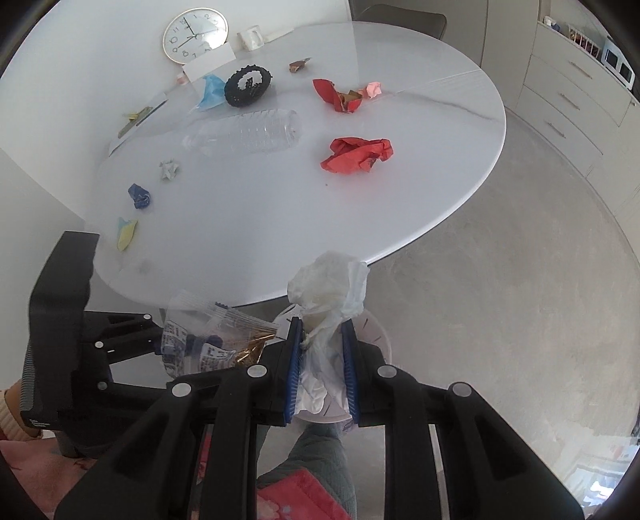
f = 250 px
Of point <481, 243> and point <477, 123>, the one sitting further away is point <481, 243>.
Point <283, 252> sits twenty-eight centimetres from the camera.
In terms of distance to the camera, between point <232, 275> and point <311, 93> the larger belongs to point <311, 93>.
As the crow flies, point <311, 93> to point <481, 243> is ninety-eight centimetres.
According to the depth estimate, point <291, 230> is twenty-nine centimetres from the camera.
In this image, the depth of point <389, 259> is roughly one hundred two centimetres.
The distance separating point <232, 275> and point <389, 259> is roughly eighty-four centimetres.
